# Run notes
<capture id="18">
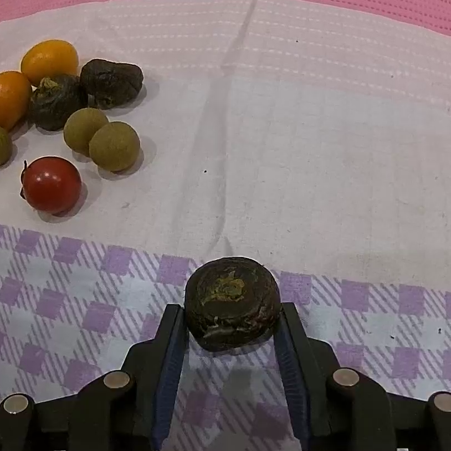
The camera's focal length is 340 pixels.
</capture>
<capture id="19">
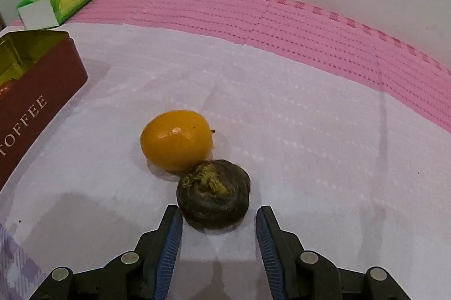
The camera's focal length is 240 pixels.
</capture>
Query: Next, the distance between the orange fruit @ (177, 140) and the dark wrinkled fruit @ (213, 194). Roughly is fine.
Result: 3cm.
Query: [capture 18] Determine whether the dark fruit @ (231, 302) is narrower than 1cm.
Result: No.
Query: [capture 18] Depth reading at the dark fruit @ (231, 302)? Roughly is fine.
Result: 11cm.
